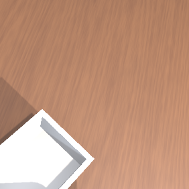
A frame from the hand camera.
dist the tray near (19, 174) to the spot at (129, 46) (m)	0.218
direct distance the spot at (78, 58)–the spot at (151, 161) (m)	0.158
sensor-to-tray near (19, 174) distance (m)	0.283
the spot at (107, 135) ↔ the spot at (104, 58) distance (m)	0.105
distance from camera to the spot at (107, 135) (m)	0.325
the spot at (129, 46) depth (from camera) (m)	0.386
